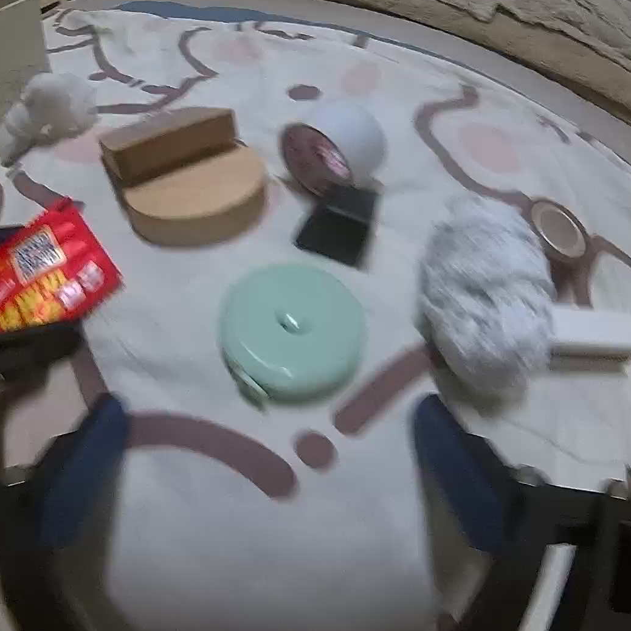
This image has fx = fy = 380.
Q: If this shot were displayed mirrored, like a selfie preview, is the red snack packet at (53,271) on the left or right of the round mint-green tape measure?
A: Right.
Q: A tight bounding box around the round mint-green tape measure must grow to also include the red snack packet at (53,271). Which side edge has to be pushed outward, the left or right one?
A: Left.
